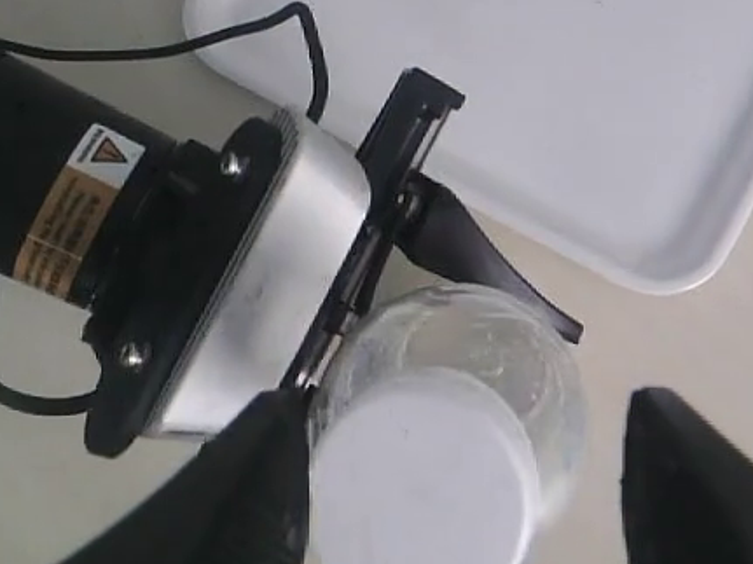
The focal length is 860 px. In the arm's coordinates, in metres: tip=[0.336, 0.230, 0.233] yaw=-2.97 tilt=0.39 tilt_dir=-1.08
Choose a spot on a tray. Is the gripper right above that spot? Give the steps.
Tray: pixel (549, 23)
Spot straight below the gripper: (482, 419)
Gap right in the picture ~ 0.008 m
Gap up in the picture ~ 0.123 m
Picture right, in the arm's axes = (cos(yaw), sin(yaw)) = (cos(-2.97), sin(-2.97)) = (-0.985, -0.171)
Picture up, in the arm's axes = (-sin(yaw), cos(yaw)) = (0.171, -0.985)
Move = gap right * picture right + gap up * picture up = 0.008 * (-0.985, -0.171) + 0.123 * (0.171, -0.985) = (0.013, -0.123) m
New position = tip + move = (0.336, 0.230) + (0.013, -0.123) = (0.349, 0.107) m
Distance to move = sqrt(0.013**2 + (-0.123)**2) = 0.124 m
Lined up (within 0.02 m)? 0.124 >= 0.02, so no
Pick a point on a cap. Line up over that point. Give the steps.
Cap: pixel (421, 493)
Spot straight below the gripper: (482, 419)
Gap right in the picture ~ -0.009 m
Gap up in the picture ~ -0.012 m
Picture right, in the arm's axes = (cos(yaw), sin(yaw)) = (cos(-2.97), sin(-2.97)) = (-0.985, -0.171)
Picture up, in the arm's axes = (-sin(yaw), cos(yaw)) = (0.171, -0.985)
Move = gap right * picture right + gap up * picture up = -0.009 * (-0.985, -0.171) + (-0.012) * (0.171, -0.985) = (0.007, 0.013) m
New position = tip + move = (0.336, 0.230) + (0.007, 0.013) = (0.343, 0.243) m
Distance to move = sqrt(0.007**2 + 0.013**2) = 0.015 m
Already lined up (within 0.02 m)? 0.015 < 0.02, so yes
